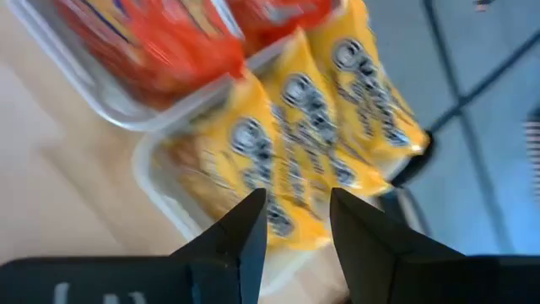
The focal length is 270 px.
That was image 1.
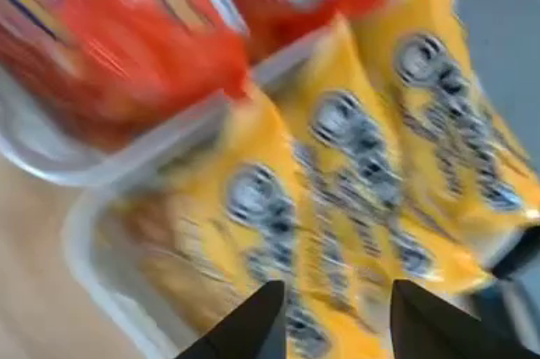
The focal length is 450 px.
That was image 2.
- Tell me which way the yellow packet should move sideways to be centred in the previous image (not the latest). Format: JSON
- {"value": "left"}
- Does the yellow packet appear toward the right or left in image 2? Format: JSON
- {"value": "right"}
